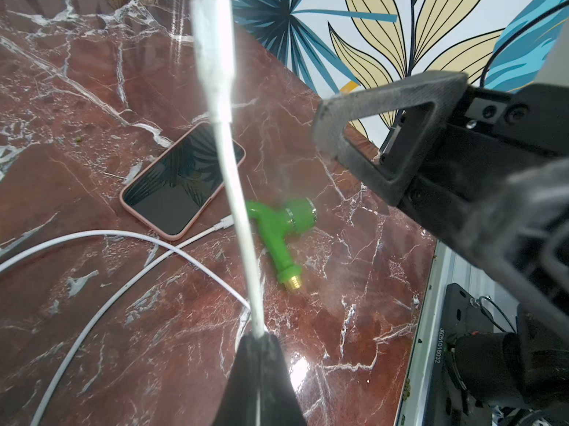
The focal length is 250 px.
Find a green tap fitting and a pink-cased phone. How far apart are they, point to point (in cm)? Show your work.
Green tap fitting: at (295, 217), depth ≈ 28.0 cm
Pink-cased phone: at (166, 236), depth ≈ 24.3 cm
Gap across the image ≈ 13.4 cm
Depth gap = 28.0 - 24.3 = 3.7 cm
Distance = √(gap across the image² + depth gap²) = √(13.4² + 3.7²) = 13.9 cm
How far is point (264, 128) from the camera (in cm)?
37.8
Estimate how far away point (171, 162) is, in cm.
28.3
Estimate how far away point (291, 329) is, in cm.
25.3
